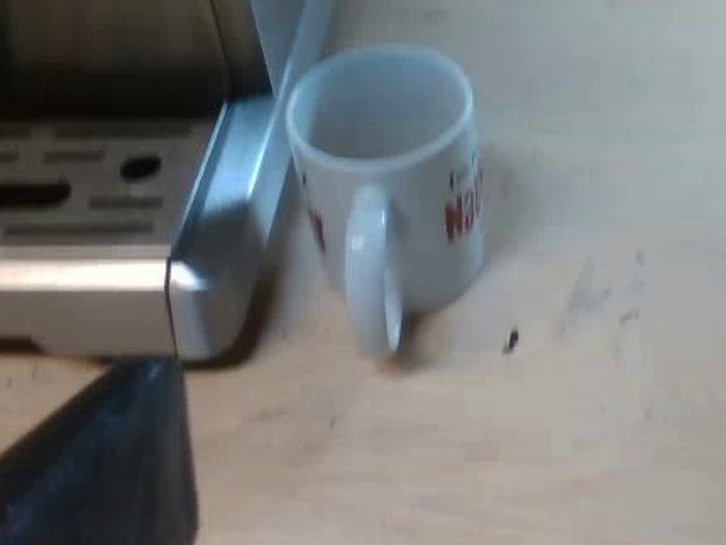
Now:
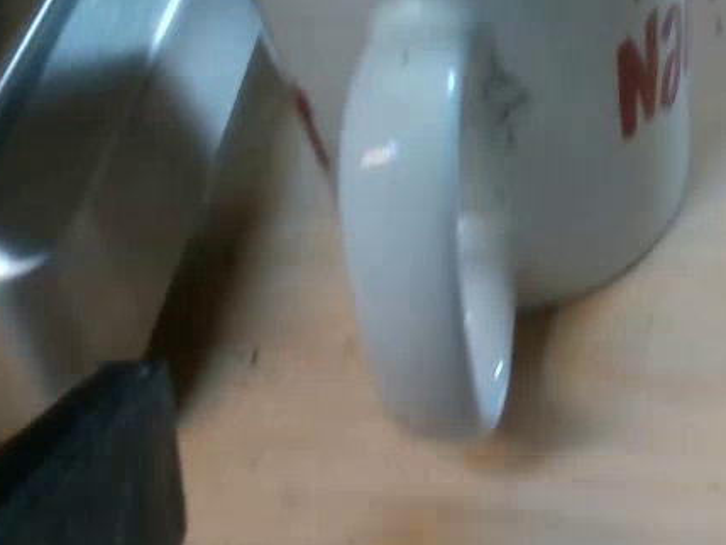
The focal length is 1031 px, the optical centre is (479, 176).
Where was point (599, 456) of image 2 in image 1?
[435, 373]
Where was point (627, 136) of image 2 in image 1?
[450, 242]
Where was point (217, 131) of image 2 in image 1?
[268, 231]
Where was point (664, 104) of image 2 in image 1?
[466, 229]
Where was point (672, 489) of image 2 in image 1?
[463, 385]
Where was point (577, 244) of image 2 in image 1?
[430, 286]
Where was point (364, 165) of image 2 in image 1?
[352, 249]
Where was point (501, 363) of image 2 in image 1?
[396, 330]
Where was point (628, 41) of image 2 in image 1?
[449, 204]
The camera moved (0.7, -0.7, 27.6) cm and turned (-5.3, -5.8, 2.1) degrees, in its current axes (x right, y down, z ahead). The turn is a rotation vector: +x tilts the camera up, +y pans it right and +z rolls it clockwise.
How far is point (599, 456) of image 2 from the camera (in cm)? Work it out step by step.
Match in image 1: (435, 373)
Lens distortion: small
Corrected for the turn = (435, 373) rotated by (5.3, 5.8, -2.1) degrees = (545, 275)
Parallax in y = 275 - 456 = -181 px
Pixels from centre = 275 - 176 = 99 px
Depth = (focal length × move down - pixels from centre × move ahead) / parallax = (1031 × (-0.7) - 99 × 27.6) / (-181) = (-721.7 - 2732.4) / (-181) = -3454.1 / (-181) = 19.1 cm
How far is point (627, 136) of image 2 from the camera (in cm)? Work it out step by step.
Match in image 1: (450, 242)
Lens distortion: small
Corrected for the turn = (450, 242) rotated by (5.3, 5.8, -2.1) degrees = (555, 146)
Parallax in x = 555 - 627 = -72 px
Pixels from centre = 555 - 479 = 76 px
Depth = (focal length × move right - pixels from centre × move ahead) / parallax = (1031 × 0.7 - 76 × 27.6) / (-72) = (721.7 - 2097.6) / (-72) = -1375.9 / (-72) = 19.1 cm
